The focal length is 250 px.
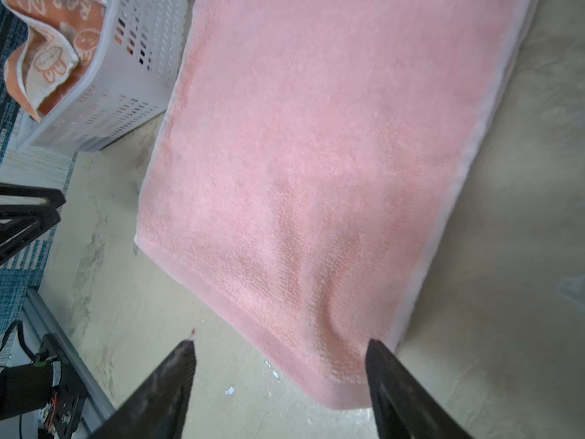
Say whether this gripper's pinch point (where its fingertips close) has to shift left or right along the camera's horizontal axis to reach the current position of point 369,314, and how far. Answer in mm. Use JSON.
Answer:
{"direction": "right", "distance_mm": 54}

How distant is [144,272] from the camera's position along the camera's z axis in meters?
0.311

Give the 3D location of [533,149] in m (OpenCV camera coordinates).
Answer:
(0.127, -0.035, 0.136)

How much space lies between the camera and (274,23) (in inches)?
9.84

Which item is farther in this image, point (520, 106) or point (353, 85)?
point (353, 85)

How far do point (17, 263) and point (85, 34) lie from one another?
1.689ft

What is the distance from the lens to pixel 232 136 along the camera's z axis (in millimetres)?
251

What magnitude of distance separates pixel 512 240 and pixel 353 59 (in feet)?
0.510

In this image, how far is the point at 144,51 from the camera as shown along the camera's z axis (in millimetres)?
290

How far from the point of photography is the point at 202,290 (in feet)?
0.767

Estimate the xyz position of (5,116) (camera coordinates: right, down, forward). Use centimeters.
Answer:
(-61.5, -20.7, 49.6)

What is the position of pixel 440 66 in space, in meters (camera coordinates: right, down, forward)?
(0.094, -0.092, 0.162)

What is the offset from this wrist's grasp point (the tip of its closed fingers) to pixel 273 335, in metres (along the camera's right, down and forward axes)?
(-0.009, 0.031, 0.088)

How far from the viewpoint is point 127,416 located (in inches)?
2.34

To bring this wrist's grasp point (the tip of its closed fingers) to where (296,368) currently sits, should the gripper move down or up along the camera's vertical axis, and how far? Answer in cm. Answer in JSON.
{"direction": "down", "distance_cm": 4.6}

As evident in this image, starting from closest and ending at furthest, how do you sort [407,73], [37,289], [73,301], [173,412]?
[173,412] < [407,73] < [73,301] < [37,289]

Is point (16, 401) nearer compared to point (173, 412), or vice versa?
point (173, 412)

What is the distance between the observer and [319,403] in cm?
15.7

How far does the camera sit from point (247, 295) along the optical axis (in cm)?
19.7

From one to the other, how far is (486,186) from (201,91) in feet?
1.014

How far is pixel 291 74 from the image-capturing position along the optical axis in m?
0.224

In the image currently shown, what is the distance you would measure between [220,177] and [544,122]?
234 millimetres

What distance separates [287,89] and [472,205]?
16.7 centimetres

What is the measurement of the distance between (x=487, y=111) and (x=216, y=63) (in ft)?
0.929

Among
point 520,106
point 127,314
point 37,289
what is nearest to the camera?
point 520,106

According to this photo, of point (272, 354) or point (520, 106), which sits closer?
point (520, 106)

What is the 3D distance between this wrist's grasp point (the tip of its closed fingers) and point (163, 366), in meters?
0.040
